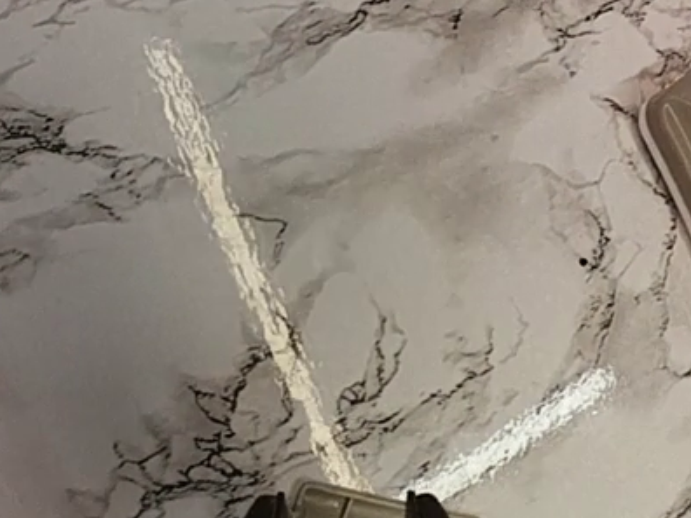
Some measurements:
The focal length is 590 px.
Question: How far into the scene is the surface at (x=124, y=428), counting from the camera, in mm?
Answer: About 134 mm from the camera.

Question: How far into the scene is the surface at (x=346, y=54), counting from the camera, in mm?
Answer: About 157 mm from the camera.

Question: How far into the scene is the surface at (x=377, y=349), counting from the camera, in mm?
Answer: About 152 mm from the camera.

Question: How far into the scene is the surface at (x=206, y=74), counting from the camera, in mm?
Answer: About 147 mm from the camera.

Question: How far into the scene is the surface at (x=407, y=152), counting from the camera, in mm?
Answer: About 159 mm from the camera.

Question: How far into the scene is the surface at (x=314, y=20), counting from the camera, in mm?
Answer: About 156 mm from the camera.

